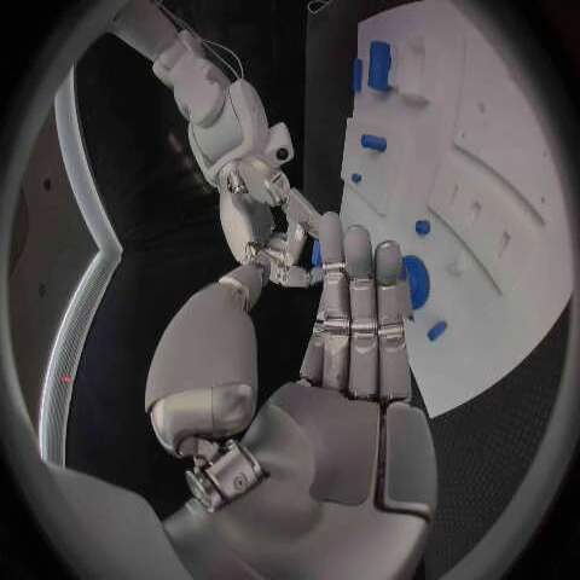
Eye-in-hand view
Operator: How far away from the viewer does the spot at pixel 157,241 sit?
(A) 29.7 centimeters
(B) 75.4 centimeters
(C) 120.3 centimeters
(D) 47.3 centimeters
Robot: C
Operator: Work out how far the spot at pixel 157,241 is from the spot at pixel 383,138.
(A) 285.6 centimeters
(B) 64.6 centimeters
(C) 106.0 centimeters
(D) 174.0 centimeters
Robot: D
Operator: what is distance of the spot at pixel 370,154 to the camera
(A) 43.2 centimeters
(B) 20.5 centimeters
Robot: B
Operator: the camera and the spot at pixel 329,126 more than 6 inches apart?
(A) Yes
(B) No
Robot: A
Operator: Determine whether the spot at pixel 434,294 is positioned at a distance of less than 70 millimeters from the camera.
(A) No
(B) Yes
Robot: A
